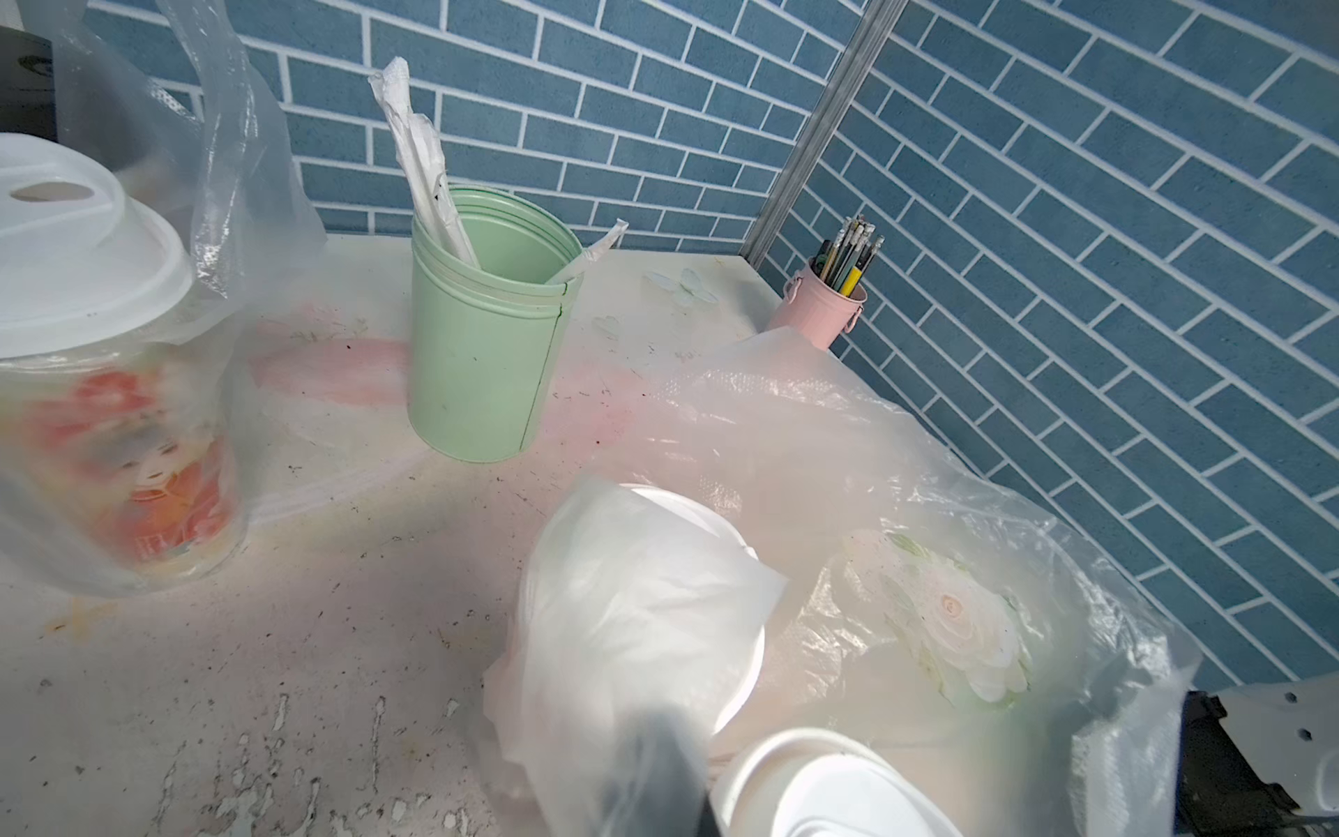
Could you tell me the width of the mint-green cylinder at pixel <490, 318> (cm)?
10.0
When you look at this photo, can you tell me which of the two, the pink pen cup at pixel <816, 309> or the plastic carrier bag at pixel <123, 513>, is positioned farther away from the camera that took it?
pink pen cup
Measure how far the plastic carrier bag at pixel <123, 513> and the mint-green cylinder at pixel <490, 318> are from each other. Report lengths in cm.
18.6
